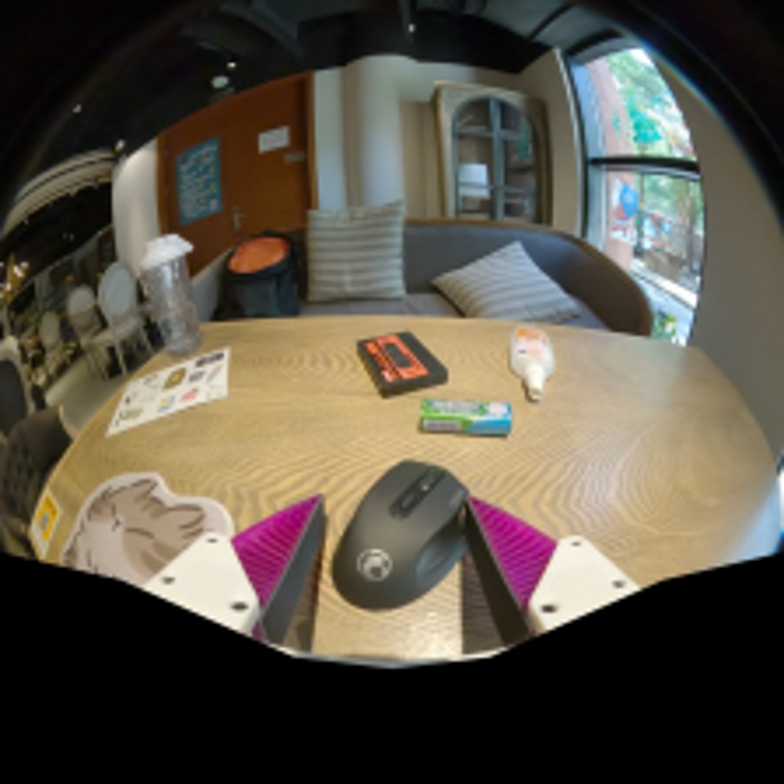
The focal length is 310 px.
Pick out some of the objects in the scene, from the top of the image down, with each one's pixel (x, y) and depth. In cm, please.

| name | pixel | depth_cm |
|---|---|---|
| striped pillow | [355, 253] | 119.7 |
| black backpack | [260, 274] | 108.6 |
| striped pillow | [502, 281] | 107.4 |
| clear plastic cup | [166, 281] | 38.1 |
| gray sofa | [607, 295] | 97.8 |
| white glue bottle | [533, 358] | 35.0 |
| white sticker sheet | [201, 379] | 39.2 |
| green gum pack | [435, 414] | 28.2 |

